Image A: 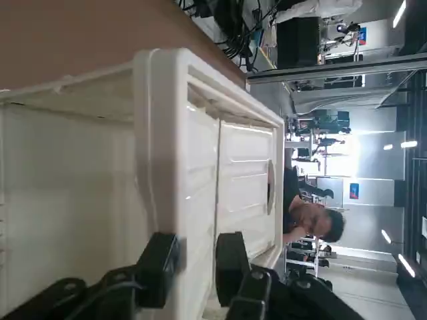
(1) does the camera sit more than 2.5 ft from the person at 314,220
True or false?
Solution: true
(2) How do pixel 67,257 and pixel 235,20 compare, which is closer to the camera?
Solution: Pixel 67,257 is closer to the camera.
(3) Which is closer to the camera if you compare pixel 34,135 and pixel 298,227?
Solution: The closer one is pixel 34,135.
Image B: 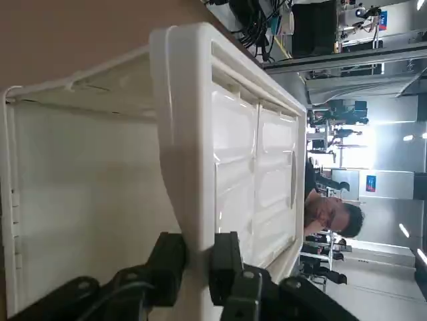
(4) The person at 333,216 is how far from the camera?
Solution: 4.4 ft.
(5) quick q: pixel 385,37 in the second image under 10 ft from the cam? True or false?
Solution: false
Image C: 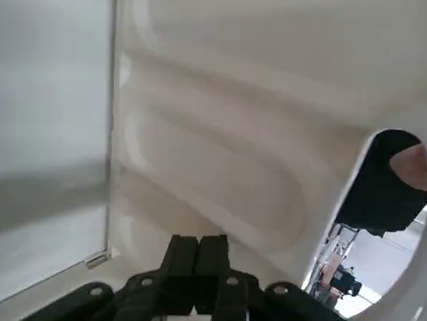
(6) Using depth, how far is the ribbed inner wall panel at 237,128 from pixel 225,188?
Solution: About 0.1 ft apart.
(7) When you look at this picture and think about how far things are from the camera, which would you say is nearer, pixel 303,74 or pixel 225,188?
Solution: Pixel 303,74 is closer to the camera.
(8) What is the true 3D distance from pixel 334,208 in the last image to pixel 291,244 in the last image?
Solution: Straight line: 0.1 ft.
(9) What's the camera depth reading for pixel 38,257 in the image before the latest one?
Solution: Maybe 0.9 ft.
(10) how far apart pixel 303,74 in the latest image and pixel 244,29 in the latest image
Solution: 0.1 ft or so.
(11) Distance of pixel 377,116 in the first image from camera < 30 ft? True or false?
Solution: true
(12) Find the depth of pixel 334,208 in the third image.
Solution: Maybe 0.4 ft.
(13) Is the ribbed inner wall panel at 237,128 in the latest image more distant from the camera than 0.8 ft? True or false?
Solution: false
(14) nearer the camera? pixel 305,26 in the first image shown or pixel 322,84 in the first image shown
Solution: The nearer one is pixel 305,26 in the first image shown.
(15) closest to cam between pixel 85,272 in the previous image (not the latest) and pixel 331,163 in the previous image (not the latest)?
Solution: Pretty sure it's pixel 85,272 in the previous image (not the latest).
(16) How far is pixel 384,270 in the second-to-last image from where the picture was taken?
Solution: Estimated at 19.6 ft.
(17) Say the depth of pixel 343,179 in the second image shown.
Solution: I'd say 20.5 ft.
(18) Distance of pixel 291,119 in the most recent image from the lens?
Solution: I'd say 0.4 ft.
